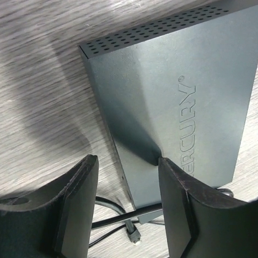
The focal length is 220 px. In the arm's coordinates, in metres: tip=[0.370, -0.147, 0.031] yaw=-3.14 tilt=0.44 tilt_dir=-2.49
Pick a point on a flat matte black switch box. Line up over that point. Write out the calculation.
Flat matte black switch box: at (176, 99)
Where the gripper would land: (127, 159)
Gap right in the picture ≈ 0.026 m
Gap up in the picture ≈ 0.046 m
Picture right, in the arm's axes = (cos(yaw), sin(yaw)) = (cos(-3.14), sin(-3.14)) = (-1.000, -0.002)
Picture up, in the arm's axes = (-sin(yaw), cos(yaw)) = (0.002, -1.000)
Move = gap right × picture right + gap up × picture up = 0.026 × (-1.000, -0.002) + 0.046 × (0.002, -1.000) = (-0.026, -0.046) m
New position = tip + move = (0.370, -0.147) + (-0.026, -0.046) = (0.344, -0.193) m
Distance to move = √((-0.026)² + (-0.046)²) = 0.053 m
Lined up already (within 0.02 m)? 0.053 ≥ 0.02, so no
